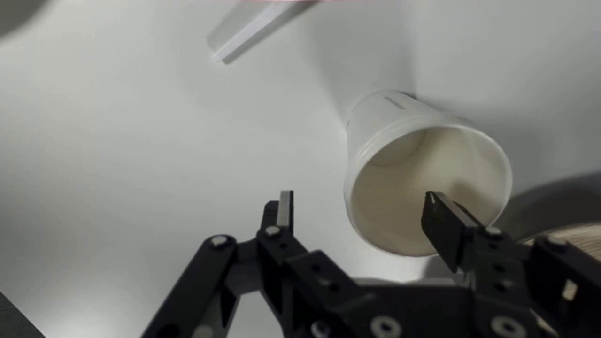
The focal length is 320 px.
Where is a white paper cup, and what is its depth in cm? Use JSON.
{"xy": [420, 150], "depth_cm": 23.7}
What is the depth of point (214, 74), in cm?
22.7
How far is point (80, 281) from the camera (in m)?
0.329
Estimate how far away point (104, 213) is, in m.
0.287
